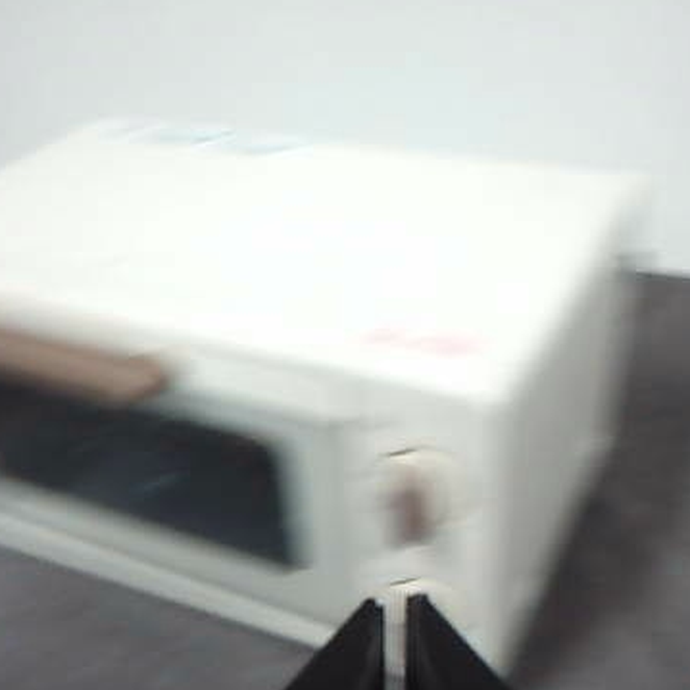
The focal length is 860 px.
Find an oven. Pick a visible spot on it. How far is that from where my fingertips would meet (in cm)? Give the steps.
Where the fingertips would meet: at (397, 626), depth ≈ 12.3 cm
Oven: at (241, 383), depth ≈ 36.3 cm
Ahead = object depth - fingertip depth = 36.3 - 12.3 = 24.0 cm
Right of the fingertips ≈ -6.4 cm
Down from the fingertips ≈ -4.4 cm
Distance = √(ahead² + right² + down²) = √(24.0² + (-6.4)² + (-4.4)²) = 25.2 cm
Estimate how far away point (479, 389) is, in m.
0.31
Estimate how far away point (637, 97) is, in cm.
69.2
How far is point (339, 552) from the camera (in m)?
0.40
